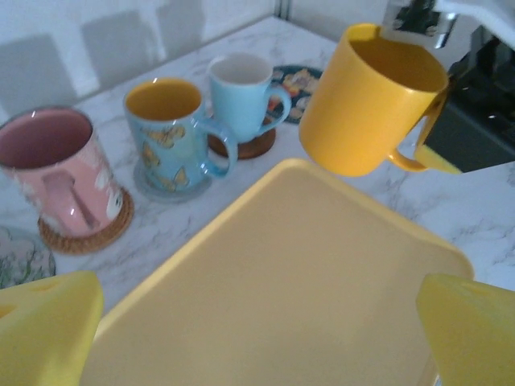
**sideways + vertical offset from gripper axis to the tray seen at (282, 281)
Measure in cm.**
You'd move 2.3 cm right and 17.9 cm down.

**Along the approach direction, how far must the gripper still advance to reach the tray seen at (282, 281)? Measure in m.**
0.180 m in the pointing direction.

